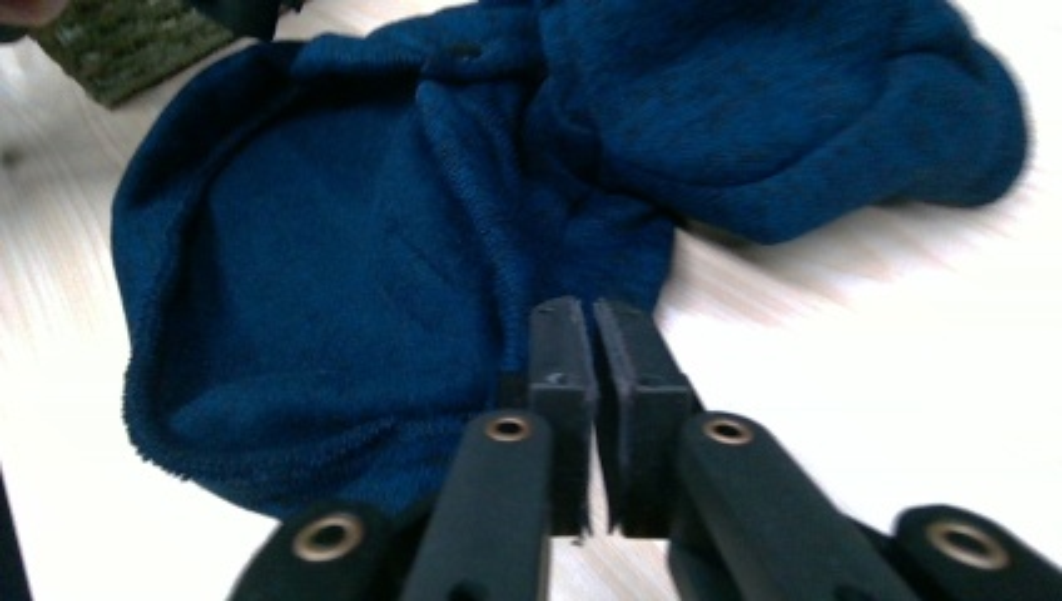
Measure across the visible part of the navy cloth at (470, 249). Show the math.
Real size ≈ 27.8 cm
Opposite edges: (129, 315), (1022, 145)
Apparent size = √((1022 - 129)² + (315 - 145)²) = 909 px
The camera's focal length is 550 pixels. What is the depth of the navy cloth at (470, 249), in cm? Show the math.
Depth = focal length × real size / apparent size = 550 × 27.8 / 909 = 16.8 cm
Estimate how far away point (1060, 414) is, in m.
0.13
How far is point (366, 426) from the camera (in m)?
0.13
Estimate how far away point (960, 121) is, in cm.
13.5
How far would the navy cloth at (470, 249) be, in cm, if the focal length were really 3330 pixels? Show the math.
Depth = focal length × real size / apparent size = 3330 × 27.8 / 909 = 101.8 cm
